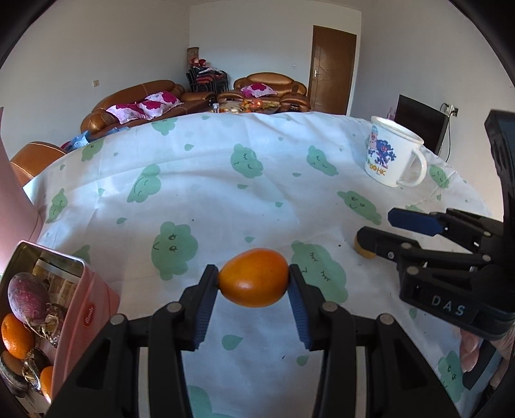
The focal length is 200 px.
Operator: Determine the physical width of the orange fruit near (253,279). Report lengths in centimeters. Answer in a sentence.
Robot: The breadth of the orange fruit near (253,279) is about 3.8 centimeters.
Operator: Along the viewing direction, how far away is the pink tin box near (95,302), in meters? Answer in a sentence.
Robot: The z-distance from the camera to the pink tin box near (95,302) is 0.095 meters.
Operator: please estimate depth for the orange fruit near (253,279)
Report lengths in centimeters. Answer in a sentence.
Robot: The depth of the orange fruit near (253,279) is 9.6 centimeters.
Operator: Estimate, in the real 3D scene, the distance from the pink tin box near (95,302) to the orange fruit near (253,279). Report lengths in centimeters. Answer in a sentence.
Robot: The direct distance between the pink tin box near (95,302) and the orange fruit near (253,279) works out to 11.2 centimeters.
